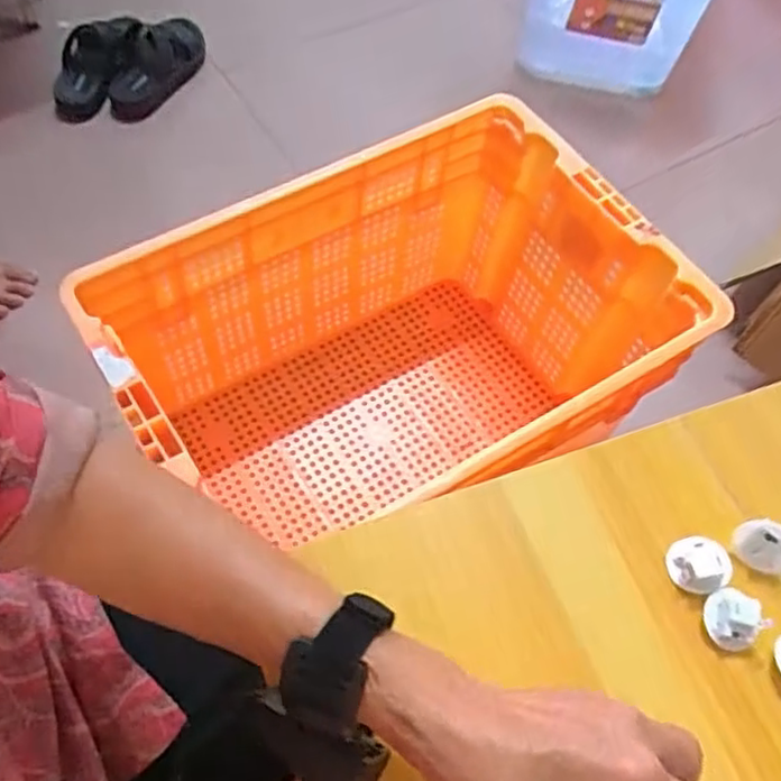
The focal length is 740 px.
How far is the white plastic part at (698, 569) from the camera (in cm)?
41.9
